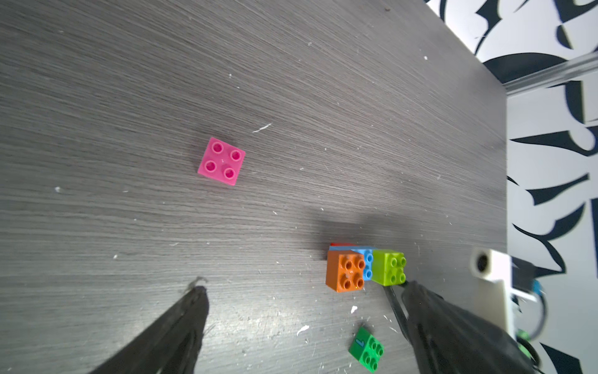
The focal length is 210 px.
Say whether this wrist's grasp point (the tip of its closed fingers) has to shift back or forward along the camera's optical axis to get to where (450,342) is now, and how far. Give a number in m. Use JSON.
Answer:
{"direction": "back", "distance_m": 0.026}

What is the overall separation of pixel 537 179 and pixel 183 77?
0.82 metres

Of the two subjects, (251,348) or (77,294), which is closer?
(77,294)

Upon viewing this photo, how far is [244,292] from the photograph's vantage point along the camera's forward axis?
0.671 feet

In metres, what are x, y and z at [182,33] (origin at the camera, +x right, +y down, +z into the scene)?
(-0.112, -0.126, 0.192)

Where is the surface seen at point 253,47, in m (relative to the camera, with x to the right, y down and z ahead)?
(-0.055, -0.134, 0.226)

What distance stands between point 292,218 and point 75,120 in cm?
19.3

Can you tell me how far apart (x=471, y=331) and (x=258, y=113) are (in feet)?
0.72

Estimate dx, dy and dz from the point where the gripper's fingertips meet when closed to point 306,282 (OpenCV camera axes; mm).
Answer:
(2, 59, 144)

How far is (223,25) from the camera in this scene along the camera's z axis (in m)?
0.21

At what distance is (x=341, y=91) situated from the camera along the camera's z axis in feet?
0.94

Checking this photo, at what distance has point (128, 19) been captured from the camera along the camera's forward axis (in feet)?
0.56

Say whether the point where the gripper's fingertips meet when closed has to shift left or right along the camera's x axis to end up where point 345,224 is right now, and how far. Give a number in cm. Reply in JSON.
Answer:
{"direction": "right", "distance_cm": 5.4}

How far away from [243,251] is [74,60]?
7.57 inches

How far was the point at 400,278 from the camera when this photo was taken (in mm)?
241

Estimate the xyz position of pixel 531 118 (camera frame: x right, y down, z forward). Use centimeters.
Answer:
(64.0, -16.1, 58.7)

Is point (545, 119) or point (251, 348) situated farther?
point (545, 119)

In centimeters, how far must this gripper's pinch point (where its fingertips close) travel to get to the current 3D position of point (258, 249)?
12.9

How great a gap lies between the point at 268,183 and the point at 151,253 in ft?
0.37

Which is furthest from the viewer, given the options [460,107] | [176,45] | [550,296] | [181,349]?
[550,296]

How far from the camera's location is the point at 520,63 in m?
0.56

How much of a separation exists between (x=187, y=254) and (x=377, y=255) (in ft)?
0.64

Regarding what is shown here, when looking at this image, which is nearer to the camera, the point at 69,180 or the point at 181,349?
the point at 181,349

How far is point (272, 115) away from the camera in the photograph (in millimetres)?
232

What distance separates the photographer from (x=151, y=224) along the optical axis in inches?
6.75

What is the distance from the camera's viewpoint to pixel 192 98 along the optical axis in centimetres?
19.2

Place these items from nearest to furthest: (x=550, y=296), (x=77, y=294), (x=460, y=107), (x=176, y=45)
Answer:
1. (x=77, y=294)
2. (x=176, y=45)
3. (x=460, y=107)
4. (x=550, y=296)
